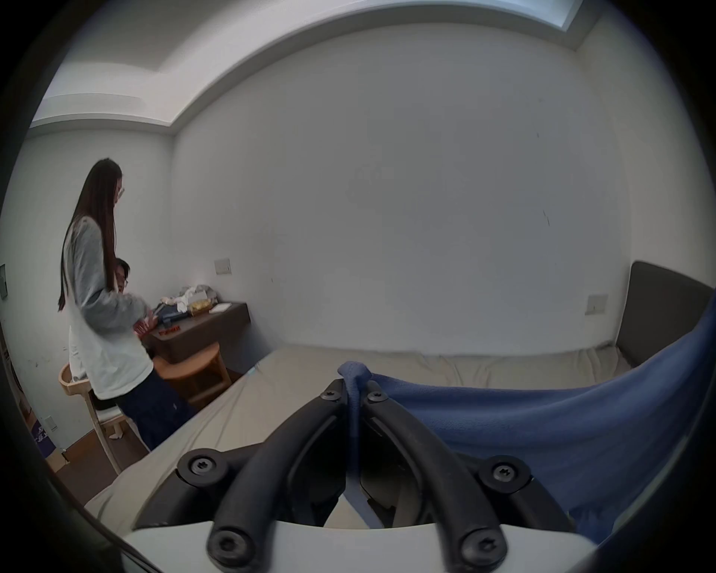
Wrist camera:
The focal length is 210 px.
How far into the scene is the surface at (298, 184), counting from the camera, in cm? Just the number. 91.9
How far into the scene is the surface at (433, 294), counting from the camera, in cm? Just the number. 86.9
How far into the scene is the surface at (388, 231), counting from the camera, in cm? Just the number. 85.7
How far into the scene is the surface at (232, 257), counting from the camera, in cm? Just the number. 116.9
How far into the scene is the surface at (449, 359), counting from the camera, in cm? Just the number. 88.0
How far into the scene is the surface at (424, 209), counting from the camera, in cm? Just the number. 79.1
